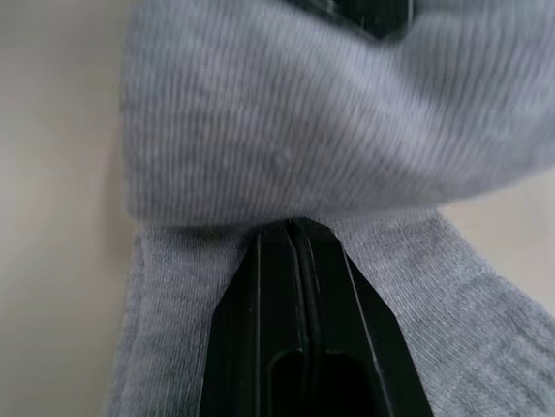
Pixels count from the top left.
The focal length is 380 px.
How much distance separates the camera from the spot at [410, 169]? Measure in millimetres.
67 millimetres
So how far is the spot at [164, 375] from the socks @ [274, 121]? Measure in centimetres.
5.1 centimetres
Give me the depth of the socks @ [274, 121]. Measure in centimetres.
6.1 centimetres
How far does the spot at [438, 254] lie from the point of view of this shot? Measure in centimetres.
8.9 centimetres
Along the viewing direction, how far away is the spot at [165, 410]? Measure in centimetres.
6.6 centimetres
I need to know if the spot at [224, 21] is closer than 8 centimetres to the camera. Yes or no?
yes
